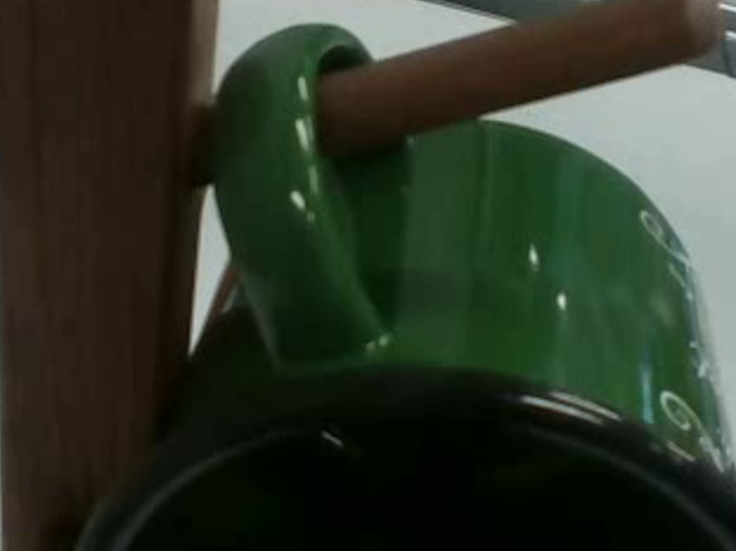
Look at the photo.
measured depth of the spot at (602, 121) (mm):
680
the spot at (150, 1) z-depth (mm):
135
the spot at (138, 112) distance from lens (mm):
143
